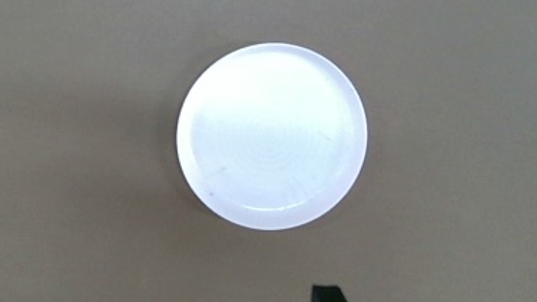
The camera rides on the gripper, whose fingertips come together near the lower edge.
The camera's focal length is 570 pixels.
Query: How far off are the gripper fingertips from the white plate at x=273, y=119?
A. 16.1 inches B. 8.7 inches
Result: A
